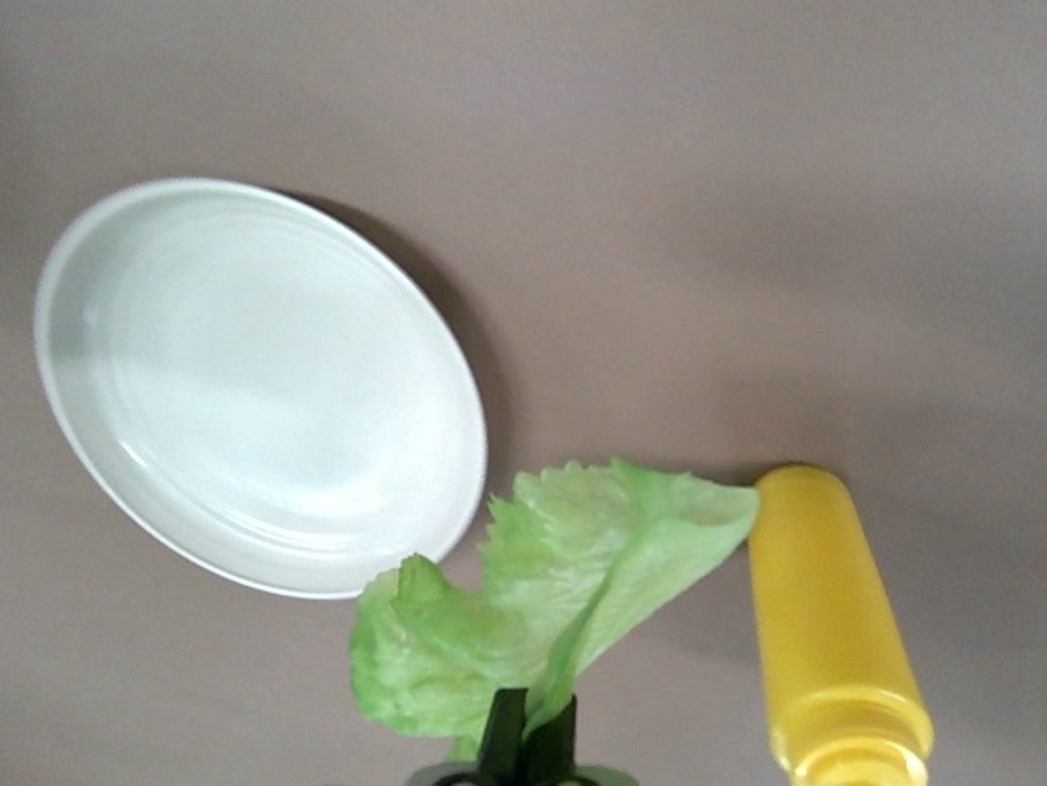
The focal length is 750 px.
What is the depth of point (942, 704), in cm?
38.4
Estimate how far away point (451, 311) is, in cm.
30.7
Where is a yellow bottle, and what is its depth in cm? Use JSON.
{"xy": [849, 727], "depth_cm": 20.3}
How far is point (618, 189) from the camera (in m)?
0.275
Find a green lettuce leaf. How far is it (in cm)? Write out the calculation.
Location: (593, 548)
Opposite edges: (368, 716), (700, 478)
Size in pixels = sqrt((700 - 368)^2 + (716 - 478)^2) = 408 px
Physical size: about 10.1 cm
Distance from the camera = focal length * physical size / size in pixels = 750 * 10.1 / 408 = 18.6 cm
